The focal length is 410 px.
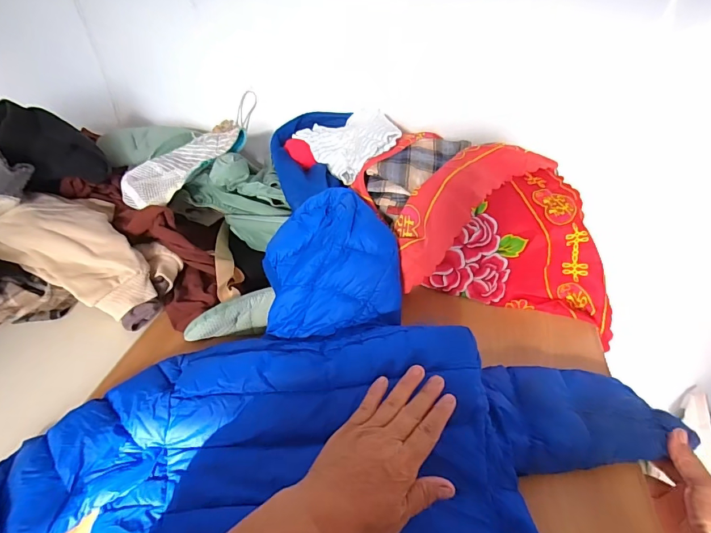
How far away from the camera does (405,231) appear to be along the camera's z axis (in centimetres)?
58.0

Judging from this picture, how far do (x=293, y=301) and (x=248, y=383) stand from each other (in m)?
0.107

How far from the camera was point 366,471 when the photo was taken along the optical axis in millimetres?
318

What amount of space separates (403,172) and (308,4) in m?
0.341

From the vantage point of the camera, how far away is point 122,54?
2.495 ft

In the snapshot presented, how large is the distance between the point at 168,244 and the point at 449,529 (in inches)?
19.65

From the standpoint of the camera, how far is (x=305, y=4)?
2.253 ft

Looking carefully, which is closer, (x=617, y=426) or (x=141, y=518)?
(x=141, y=518)

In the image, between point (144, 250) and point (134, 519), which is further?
point (144, 250)

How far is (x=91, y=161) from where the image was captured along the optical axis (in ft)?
2.105

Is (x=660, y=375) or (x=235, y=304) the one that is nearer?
(x=235, y=304)

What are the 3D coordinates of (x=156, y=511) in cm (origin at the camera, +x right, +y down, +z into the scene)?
(-18.0, 22.1, 37.5)

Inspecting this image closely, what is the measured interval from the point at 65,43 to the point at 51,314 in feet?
2.663

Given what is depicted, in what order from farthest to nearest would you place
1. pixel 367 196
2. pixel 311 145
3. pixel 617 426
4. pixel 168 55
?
pixel 168 55 > pixel 311 145 > pixel 367 196 > pixel 617 426

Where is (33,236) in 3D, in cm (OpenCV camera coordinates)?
(-43.3, -4.1, 55.7)

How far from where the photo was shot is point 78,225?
553 millimetres

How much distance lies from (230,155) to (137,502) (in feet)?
1.462

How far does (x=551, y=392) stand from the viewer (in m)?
0.461

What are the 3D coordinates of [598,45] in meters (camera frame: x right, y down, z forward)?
(0.374, -0.341, 0.638)

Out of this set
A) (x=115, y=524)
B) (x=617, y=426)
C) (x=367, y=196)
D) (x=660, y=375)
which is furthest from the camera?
(x=660, y=375)

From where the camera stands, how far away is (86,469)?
39.0 cm

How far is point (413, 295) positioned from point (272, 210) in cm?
25.6

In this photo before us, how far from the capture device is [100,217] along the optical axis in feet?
1.899
